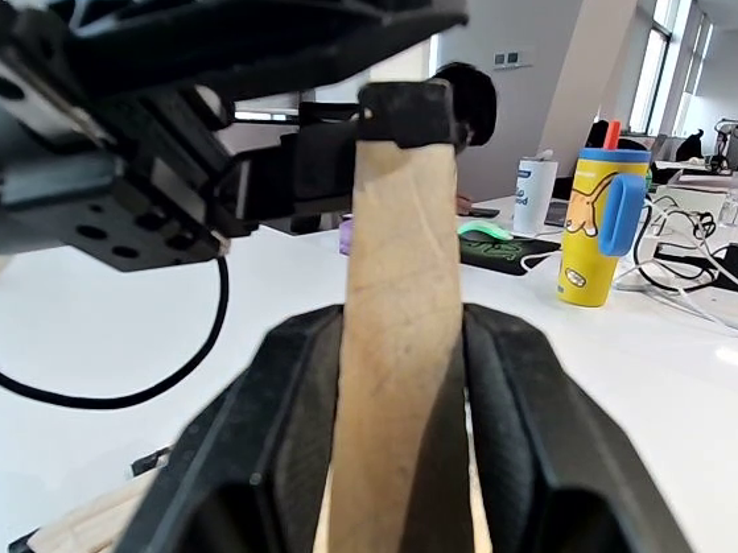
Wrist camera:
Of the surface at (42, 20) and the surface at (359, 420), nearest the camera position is the surface at (359, 420).
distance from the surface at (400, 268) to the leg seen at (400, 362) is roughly 23 millimeters
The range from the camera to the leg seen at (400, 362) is 86 millimeters.
